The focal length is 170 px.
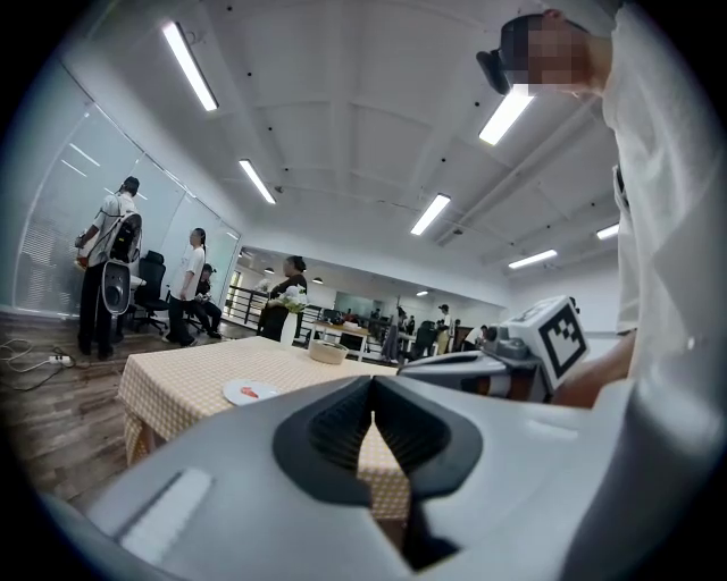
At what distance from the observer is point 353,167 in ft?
9.74

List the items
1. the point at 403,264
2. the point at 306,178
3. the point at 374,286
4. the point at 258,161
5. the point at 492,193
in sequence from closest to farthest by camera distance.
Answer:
the point at 492,193 < the point at 258,161 < the point at 306,178 < the point at 403,264 < the point at 374,286

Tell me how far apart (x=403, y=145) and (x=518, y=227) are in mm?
3047

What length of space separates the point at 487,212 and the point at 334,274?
14.077ft

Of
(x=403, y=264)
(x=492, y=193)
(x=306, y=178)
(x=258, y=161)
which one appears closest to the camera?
(x=492, y=193)

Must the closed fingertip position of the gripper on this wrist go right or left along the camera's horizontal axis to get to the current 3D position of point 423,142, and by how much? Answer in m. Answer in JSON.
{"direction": "right", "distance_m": 0.901}

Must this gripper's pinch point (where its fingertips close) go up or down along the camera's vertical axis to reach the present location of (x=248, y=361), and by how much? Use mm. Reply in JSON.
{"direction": "down", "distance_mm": 232}

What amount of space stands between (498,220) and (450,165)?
5.740 ft

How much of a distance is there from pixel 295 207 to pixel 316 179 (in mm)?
1218

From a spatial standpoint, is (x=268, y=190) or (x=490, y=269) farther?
(x=490, y=269)

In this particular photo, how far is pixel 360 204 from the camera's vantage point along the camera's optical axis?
3980 mm

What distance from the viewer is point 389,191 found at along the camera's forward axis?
3399 millimetres

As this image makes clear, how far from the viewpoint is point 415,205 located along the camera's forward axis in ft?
11.90

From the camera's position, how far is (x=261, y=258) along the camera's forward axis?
539.9 centimetres

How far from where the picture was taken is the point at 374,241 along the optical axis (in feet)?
14.25

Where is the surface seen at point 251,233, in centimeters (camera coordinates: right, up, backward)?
(-316.3, 156.4, -411.6)

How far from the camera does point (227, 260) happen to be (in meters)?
3.61

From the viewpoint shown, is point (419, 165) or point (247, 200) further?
point (247, 200)

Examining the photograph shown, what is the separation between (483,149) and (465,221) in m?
1.76

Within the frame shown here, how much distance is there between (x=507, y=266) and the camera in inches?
174.62

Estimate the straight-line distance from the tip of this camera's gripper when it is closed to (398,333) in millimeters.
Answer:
3762

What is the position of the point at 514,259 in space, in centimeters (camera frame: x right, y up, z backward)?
(428.5, 87.4, -401.2)

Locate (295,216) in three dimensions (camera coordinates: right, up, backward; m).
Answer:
(-1.900, 2.000, -4.267)

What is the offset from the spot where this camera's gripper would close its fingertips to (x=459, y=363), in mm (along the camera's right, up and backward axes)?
(98, -31, -61)

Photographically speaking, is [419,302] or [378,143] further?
[419,302]

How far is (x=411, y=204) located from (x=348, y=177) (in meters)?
1.53

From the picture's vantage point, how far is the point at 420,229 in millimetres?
3018
